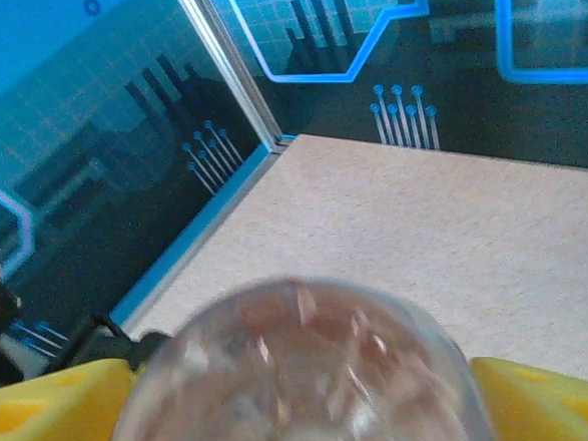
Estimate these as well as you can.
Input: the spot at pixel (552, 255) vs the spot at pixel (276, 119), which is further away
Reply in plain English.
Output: Looks like the spot at pixel (276, 119).
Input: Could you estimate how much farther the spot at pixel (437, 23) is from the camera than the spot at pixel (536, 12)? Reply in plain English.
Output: 0.080 m farther.
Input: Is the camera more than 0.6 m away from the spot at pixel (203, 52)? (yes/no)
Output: yes
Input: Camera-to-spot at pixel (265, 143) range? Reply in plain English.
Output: The spot at pixel (265, 143) sits about 0.999 m away.
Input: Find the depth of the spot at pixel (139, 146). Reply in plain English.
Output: 0.778 m or so.
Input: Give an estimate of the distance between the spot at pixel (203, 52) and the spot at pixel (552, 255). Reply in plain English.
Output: Close to 0.736 m.
